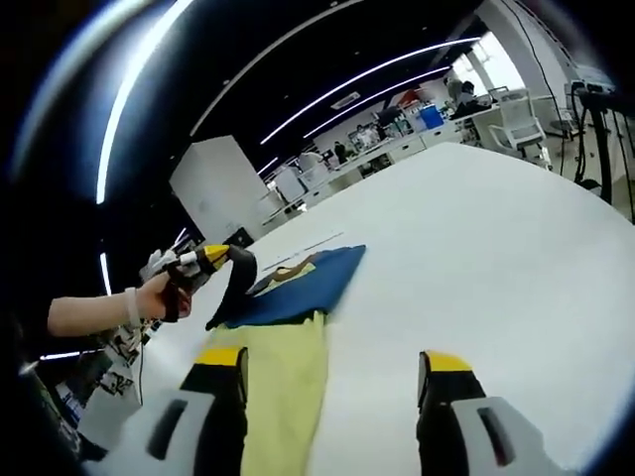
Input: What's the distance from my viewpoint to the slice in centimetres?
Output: No slice in view.
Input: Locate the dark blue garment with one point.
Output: (298, 289)
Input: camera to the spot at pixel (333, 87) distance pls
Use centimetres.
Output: Approximately 364.8 cm.
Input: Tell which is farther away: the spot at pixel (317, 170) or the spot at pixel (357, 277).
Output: The spot at pixel (317, 170).
